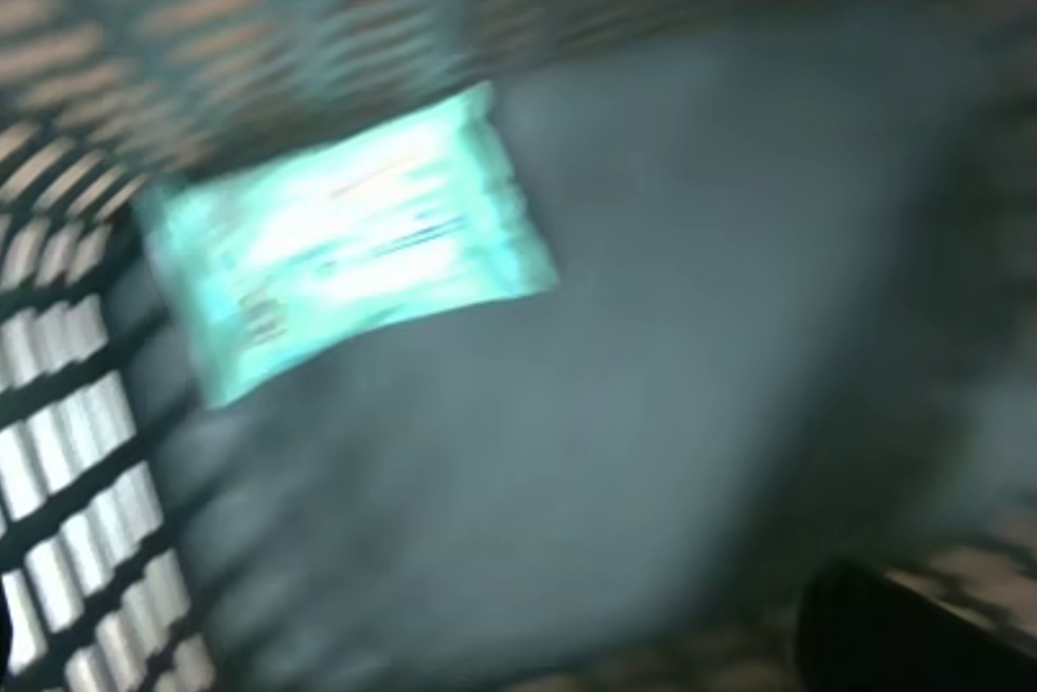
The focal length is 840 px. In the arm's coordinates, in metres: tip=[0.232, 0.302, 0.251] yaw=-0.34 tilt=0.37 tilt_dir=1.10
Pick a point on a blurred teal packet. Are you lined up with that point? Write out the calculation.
Blurred teal packet: pixel (338, 243)
Going straight down, the gripper lands at: (363, 340)
Error right in the picture: about -0.009 m
Error up in the picture: about 0.038 m
Picture right, in the arm's axes = (cos(yaw), sin(yaw)) = (cos(-0.34), sin(-0.34)) = (0.943, -0.333)
Picture up, in the arm's axes = (-sin(yaw), cos(yaw)) = (0.333, 0.943)
Move = error right * picture right + error up * picture up = -0.009 * (0.943, -0.333) + 0.038 * (0.333, 0.943) = (0.004, 0.039) m
Goal = tip + move = (0.232, 0.302) + (0.004, 0.039) = (0.236, 0.341) m
Distance to move = sqrt(0.004^2 + 0.039^2) = 0.039 m
Lined up (within 0.02 m)? 0.039 >= 0.02, so no
